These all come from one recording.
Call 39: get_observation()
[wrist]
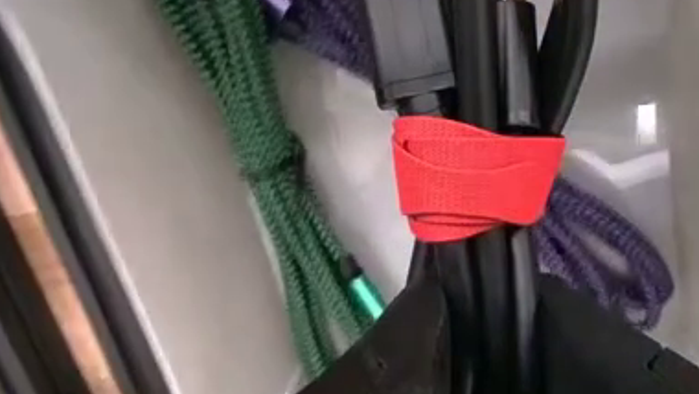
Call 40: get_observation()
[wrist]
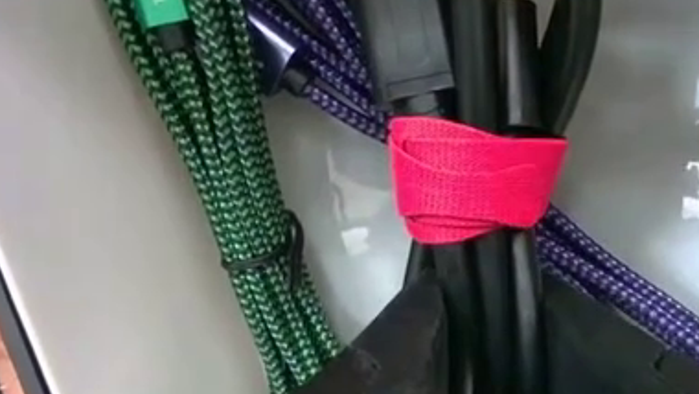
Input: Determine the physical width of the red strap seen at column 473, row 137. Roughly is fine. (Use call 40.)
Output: 16 mm
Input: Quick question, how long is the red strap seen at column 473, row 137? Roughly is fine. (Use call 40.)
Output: 25 mm
